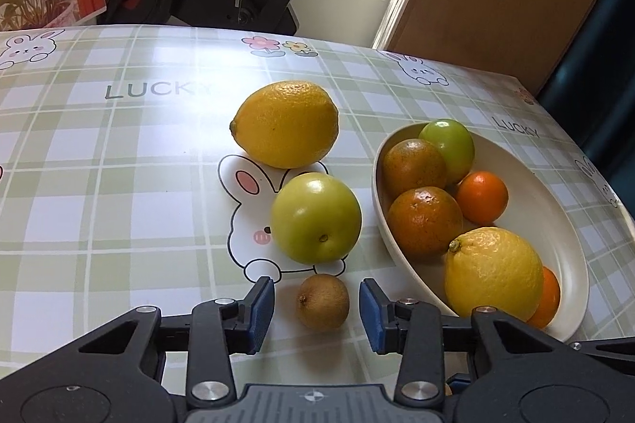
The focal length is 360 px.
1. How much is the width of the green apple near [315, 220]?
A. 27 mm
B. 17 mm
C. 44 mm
C.
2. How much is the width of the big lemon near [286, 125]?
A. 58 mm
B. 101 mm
A.
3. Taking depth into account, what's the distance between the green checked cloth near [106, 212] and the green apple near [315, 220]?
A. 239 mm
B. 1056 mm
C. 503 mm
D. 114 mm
D.
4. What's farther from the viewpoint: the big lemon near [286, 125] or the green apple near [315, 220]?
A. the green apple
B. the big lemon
B.
